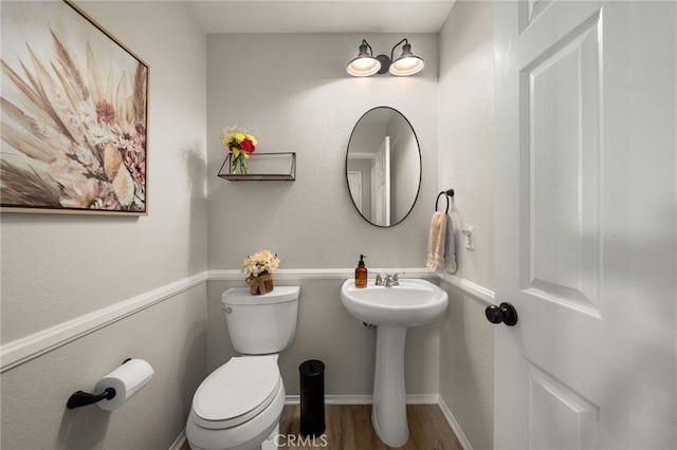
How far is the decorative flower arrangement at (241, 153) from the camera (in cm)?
154.9
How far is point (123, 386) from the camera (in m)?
0.898
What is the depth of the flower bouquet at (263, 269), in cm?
149.8
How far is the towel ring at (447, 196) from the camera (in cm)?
153.8
